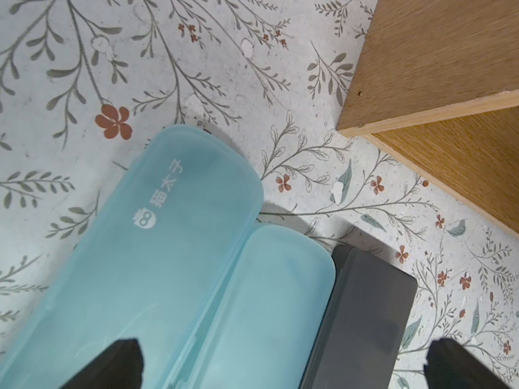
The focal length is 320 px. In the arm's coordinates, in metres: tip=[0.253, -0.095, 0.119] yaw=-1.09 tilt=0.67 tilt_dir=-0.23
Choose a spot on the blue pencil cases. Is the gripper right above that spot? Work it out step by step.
Blue pencil cases: at (175, 249)
Spot straight below the gripper: (209, 269)
Gap right in the image ≈ -0.019 m
Gap up in the image ≈ 0.013 m
Image right, in the arm's axes = (cos(yaw), sin(yaw)) = (cos(-1.09), sin(-1.09)) = (0.462, -0.887)
Image up, in the arm's axes = (-sin(yaw), cos(yaw)) = (0.887, 0.462)
Move = gap right × image right + gap up × image up = -0.019 × (0.462, -0.887) + 0.013 × (0.887, 0.462) = (0.003, 0.023) m
New position = tip + move = (0.253, -0.095) + (0.003, 0.023) = (0.256, -0.072) m
Distance to move = √(0.003² + 0.023²) = 0.023 m
Lined up (within 0.02 m)? 0.023 ≥ 0.02, so no
